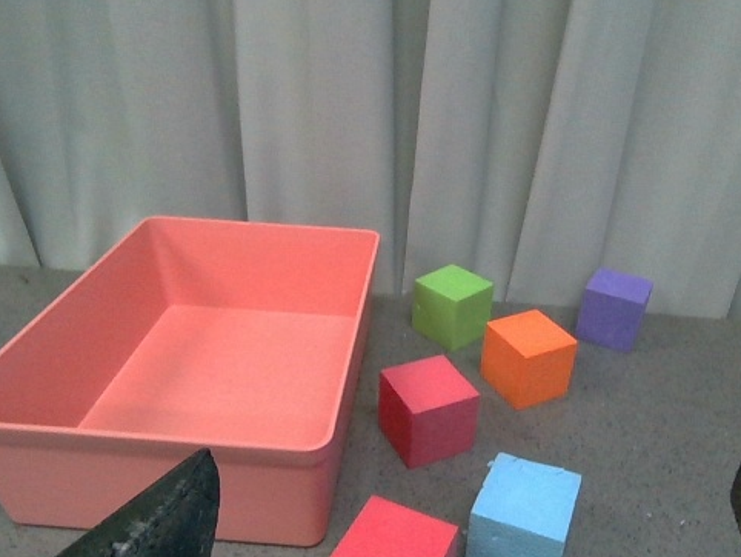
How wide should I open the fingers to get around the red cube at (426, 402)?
0.087m
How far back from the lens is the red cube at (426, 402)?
0.470m
